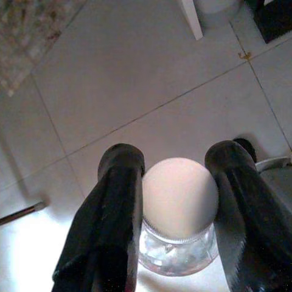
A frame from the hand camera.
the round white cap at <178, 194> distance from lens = 8.0 centimetres
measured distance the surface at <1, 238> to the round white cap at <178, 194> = 100.8 centimetres
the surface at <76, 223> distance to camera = 6.3 centimetres
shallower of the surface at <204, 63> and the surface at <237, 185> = the surface at <237, 185>
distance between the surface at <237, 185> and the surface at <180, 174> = 2.0 centimetres
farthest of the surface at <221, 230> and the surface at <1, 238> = the surface at <1, 238>
